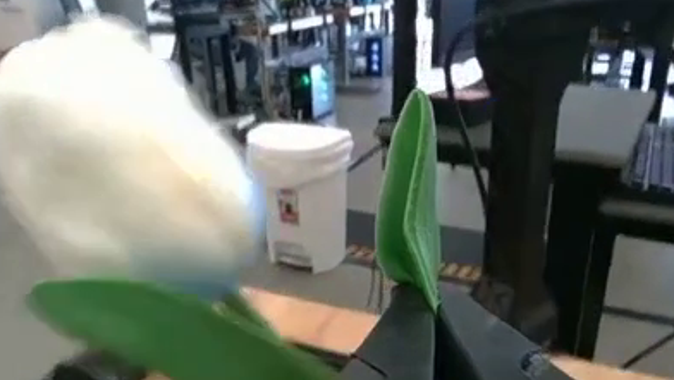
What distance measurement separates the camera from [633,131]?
946 mm

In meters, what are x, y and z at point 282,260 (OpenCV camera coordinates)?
(-0.247, 0.331, 2.604)

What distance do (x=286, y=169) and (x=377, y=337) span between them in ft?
7.426

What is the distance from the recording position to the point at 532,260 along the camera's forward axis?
437 mm

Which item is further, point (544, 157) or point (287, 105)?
point (287, 105)

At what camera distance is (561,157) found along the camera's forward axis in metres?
0.868

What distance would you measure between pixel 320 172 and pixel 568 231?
1.517 meters

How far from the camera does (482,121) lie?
100.0cm

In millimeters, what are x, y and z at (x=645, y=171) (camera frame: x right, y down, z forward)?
(507, -31, 878)

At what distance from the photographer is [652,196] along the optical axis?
82.4cm

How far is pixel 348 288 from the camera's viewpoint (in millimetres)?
2375

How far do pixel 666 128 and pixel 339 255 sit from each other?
1664 mm

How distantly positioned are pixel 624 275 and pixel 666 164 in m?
1.680

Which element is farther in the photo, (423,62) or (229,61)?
(229,61)

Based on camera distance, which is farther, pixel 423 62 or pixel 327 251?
pixel 327 251

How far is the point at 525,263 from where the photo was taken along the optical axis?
1.428 feet

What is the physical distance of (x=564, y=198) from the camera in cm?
88.6
